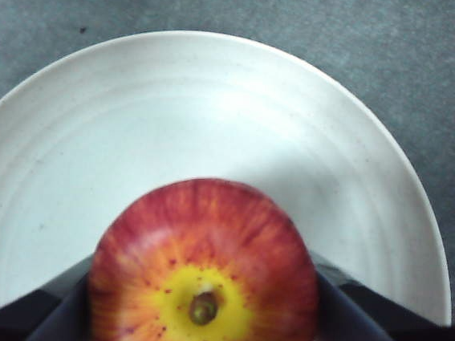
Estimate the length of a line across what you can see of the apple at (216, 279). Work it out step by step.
True size ≈ 6.2 cm
Edges: (88, 279), (315, 279)
Size in the image = 315 − 88 = 227 px
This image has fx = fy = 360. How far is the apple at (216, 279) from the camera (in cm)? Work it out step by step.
Depth = focal length × true size ÷ size in the image = 360 × 6.2 ÷ 227 = 9.8 cm
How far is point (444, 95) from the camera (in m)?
0.17
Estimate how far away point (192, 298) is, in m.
0.09
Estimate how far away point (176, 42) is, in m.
0.16
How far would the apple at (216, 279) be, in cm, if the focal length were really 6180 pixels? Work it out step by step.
Depth = focal length × true size ÷ size in the image = 6180 × 6.2 ÷ 227 = 168.8 cm
